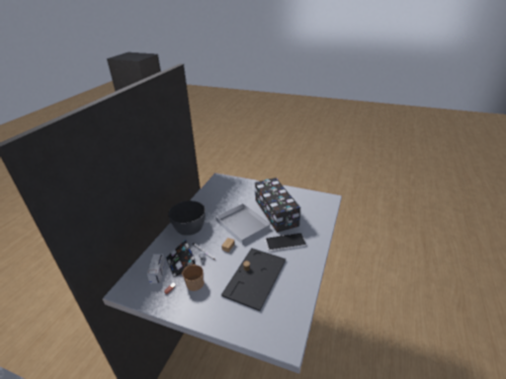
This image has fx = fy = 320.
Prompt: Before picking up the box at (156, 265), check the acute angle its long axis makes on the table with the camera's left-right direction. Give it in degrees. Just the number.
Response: 89

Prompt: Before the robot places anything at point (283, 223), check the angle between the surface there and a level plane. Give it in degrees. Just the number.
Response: 90

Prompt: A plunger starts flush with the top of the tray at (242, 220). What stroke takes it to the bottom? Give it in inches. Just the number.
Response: 1

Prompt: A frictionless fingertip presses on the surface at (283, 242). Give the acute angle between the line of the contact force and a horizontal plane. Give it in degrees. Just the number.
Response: 90

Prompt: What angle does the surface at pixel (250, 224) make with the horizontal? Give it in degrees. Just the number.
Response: 0

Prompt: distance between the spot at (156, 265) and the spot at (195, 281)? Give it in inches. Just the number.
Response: 6

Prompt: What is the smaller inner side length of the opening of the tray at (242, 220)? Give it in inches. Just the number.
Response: 5

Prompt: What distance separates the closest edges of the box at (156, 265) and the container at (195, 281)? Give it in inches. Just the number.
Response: 3

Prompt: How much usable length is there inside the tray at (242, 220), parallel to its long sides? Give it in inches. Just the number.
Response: 7

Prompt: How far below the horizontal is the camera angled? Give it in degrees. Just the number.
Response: 34

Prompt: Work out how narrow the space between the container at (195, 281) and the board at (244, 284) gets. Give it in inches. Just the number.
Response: 3

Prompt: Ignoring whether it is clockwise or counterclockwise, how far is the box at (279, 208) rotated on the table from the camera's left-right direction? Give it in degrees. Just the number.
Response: 69

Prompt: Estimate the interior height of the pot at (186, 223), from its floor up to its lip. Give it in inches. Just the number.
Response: 3

